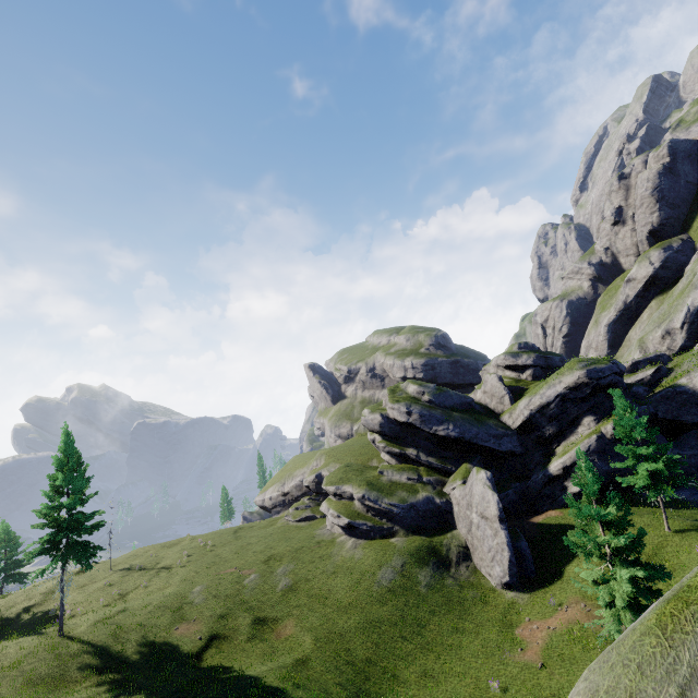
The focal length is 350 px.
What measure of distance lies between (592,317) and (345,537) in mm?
61627

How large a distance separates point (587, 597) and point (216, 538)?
39.8m

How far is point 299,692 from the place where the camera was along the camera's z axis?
20031 mm

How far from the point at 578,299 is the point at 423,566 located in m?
62.8

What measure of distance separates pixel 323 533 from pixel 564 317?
2399 inches

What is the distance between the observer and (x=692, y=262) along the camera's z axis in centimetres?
5500

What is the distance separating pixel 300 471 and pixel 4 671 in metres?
36.5

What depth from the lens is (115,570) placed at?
4050 cm

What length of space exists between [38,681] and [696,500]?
5072 centimetres

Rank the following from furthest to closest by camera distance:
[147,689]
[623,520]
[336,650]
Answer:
[336,650] → [147,689] → [623,520]

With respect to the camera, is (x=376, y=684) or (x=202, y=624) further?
(x=202, y=624)

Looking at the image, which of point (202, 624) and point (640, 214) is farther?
point (640, 214)

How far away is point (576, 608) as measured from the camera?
23234 mm

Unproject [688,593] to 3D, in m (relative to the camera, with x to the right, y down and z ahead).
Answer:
(3.07, 2.21, 3.15)

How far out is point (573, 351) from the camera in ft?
226

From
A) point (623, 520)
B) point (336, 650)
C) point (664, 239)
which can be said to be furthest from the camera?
point (664, 239)

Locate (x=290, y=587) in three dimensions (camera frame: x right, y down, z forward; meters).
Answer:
(-5.20, 21.22, 31.08)

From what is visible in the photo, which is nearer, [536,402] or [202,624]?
[202,624]

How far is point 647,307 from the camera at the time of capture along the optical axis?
5894 centimetres

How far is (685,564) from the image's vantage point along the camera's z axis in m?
22.5

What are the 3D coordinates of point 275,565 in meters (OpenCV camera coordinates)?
(-7.32, 21.52, 34.69)

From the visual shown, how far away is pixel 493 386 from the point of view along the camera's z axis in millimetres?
42500

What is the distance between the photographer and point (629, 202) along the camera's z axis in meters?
69.0
